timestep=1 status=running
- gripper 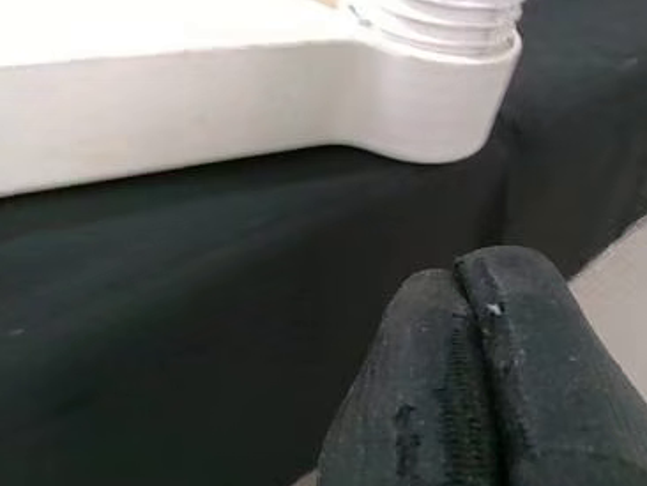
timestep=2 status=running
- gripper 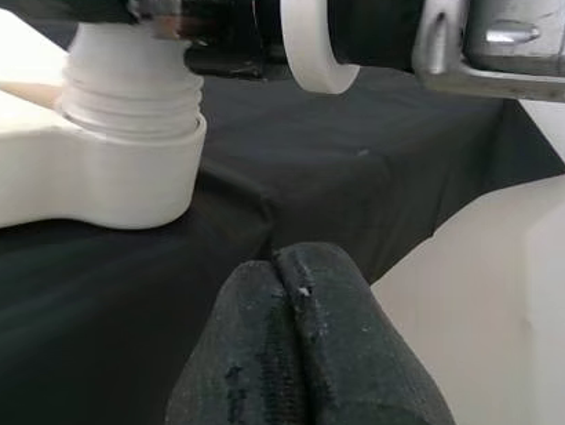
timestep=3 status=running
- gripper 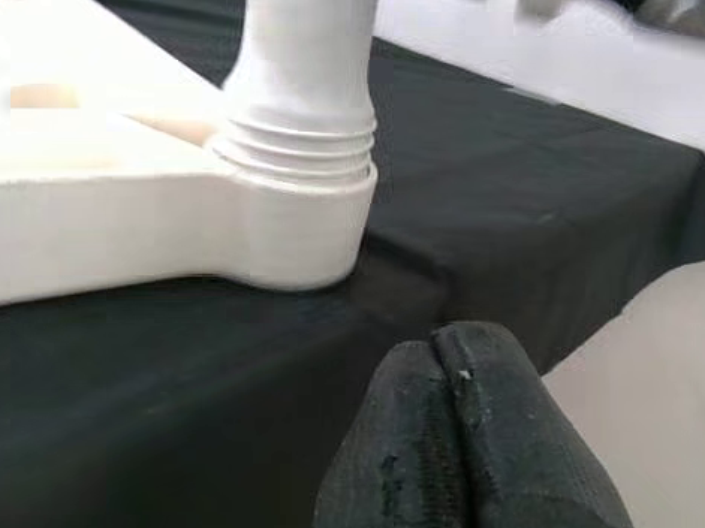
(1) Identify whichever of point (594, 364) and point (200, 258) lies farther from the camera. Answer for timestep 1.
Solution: Point (200, 258).
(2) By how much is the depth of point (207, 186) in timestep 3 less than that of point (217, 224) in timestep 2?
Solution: 3.7 cm.
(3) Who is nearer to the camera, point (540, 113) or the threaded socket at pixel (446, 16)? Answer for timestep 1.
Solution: The threaded socket at pixel (446, 16).
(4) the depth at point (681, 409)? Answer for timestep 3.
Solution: About 58.0 cm.
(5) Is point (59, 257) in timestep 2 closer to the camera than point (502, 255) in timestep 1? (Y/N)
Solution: N.
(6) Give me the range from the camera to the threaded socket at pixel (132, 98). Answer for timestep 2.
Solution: About 20.0 cm.
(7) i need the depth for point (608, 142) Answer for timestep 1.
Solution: About 33.8 cm.
